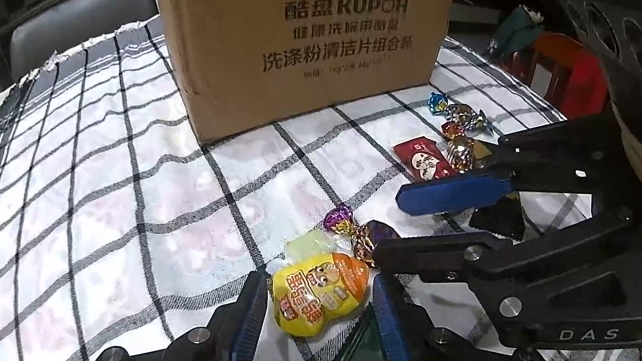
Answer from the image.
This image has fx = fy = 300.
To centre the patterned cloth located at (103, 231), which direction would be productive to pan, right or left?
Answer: Left
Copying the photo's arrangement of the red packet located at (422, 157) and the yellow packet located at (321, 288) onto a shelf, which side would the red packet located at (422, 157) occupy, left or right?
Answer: Right
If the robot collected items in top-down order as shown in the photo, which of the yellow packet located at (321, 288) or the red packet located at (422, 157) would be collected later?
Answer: The yellow packet
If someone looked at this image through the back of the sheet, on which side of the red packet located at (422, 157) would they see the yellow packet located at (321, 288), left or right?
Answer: Right
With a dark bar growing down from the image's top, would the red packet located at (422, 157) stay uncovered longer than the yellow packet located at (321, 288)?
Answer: No
